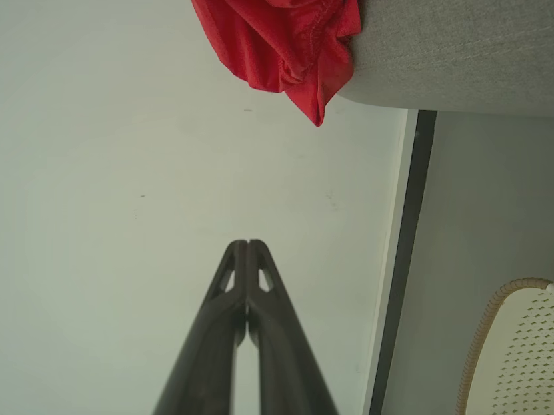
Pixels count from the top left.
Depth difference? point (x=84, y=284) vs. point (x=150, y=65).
4.3 inches
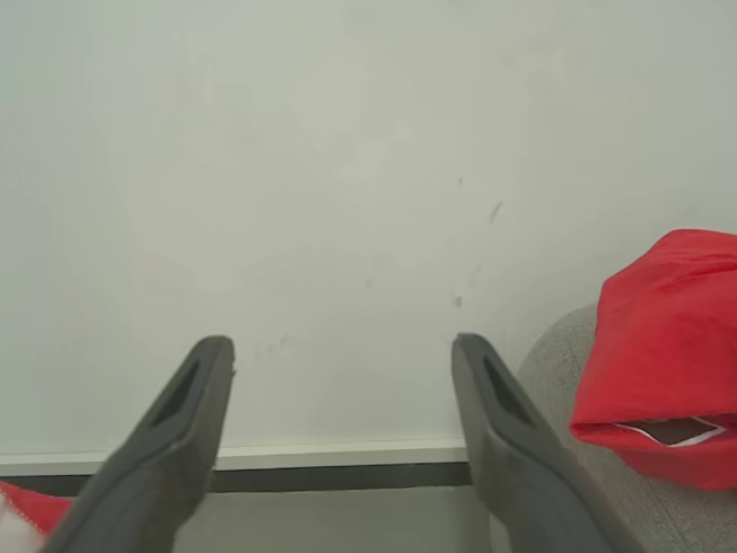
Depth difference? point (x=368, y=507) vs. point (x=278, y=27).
6.7 inches
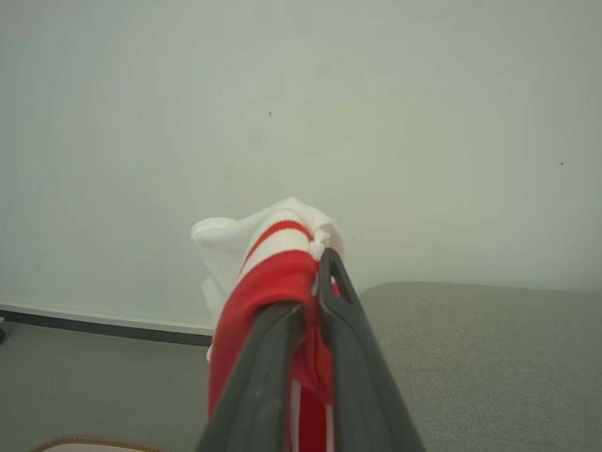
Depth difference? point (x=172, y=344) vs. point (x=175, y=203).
5.1 inches
